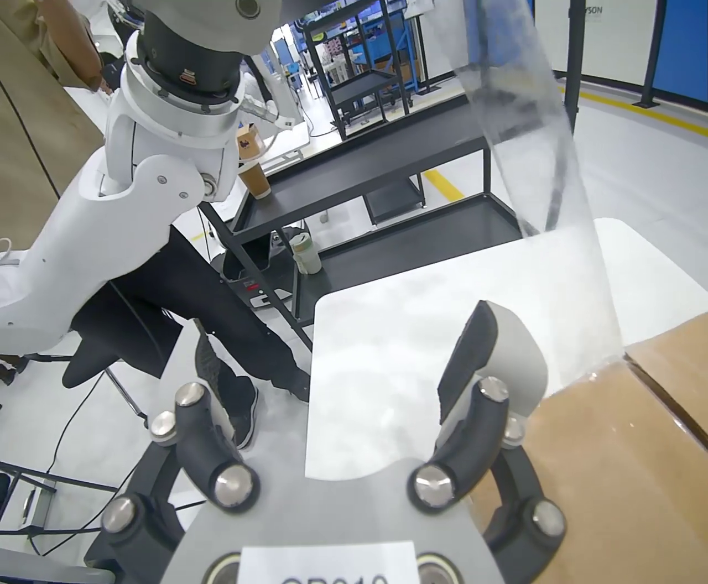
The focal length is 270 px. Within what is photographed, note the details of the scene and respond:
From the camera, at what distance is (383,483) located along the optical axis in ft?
0.19

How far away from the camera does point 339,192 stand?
0.55 metres

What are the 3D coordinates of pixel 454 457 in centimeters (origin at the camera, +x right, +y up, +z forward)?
(2.7, -4.2, 6.4)

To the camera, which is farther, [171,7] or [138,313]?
[138,313]

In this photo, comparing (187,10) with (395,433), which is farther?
(395,433)

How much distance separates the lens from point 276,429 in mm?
972

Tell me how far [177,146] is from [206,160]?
0.95 inches

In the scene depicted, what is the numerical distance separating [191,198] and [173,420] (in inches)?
8.43

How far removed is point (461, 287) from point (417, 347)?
5.48 inches

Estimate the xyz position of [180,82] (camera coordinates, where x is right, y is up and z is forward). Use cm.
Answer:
(-10.4, 13.0, 16.0)

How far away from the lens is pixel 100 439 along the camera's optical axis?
1.15 m

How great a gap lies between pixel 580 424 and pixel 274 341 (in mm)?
852

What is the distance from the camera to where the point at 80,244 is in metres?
0.23

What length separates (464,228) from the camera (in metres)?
0.85

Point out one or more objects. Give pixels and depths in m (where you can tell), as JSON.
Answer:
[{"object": "box", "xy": [608, 441], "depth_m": 0.144}, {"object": "tumbler", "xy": [306, 254], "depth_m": 0.845}, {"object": "tape strip", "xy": [542, 166]}, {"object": "paper cup", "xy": [254, 176], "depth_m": 0.668}, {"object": "black shelved cart", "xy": [376, 166], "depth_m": 0.596}]

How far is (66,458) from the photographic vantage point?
1126 mm

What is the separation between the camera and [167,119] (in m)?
0.18

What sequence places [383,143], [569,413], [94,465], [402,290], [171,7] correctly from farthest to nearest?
[94,465] → [383,143] → [402,290] → [569,413] → [171,7]
